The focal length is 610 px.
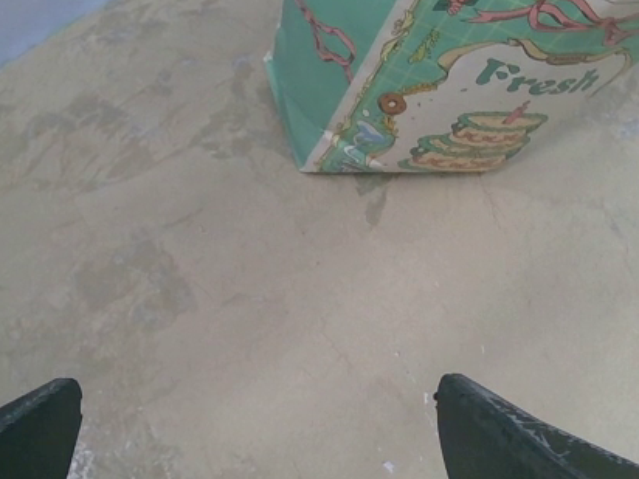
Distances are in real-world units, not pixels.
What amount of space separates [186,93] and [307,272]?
0.199 m

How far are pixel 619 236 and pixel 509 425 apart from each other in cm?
42.8

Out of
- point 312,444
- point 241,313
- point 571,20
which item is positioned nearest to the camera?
point 571,20

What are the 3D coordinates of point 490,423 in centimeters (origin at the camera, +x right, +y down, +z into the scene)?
(3.2, 3.4, 11.1)

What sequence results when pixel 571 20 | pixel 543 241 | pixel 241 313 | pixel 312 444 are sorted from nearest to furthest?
pixel 571 20 → pixel 312 444 → pixel 241 313 → pixel 543 241

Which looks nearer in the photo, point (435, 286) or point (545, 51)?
point (545, 51)

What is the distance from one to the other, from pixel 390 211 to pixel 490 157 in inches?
3.36

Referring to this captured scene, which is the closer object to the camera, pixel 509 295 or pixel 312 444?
pixel 312 444

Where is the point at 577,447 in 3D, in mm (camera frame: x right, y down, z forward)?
(42, 34, 97)

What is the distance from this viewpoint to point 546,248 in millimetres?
476

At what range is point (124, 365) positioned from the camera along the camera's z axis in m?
0.423

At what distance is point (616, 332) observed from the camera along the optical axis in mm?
446

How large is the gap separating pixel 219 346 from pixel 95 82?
27.1 centimetres

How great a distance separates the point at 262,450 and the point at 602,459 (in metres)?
0.337

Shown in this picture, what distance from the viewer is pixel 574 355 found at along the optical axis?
1.436 feet

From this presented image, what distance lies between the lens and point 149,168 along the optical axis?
0.498m

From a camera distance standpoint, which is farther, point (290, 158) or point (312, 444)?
point (290, 158)

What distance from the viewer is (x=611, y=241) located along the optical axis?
0.480 meters

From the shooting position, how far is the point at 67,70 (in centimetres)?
54.2

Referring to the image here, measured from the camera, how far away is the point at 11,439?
0.349 ft

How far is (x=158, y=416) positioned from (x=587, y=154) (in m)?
0.400

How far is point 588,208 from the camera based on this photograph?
0.493 metres

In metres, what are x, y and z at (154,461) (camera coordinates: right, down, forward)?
(-0.112, 0.151, 0.394)
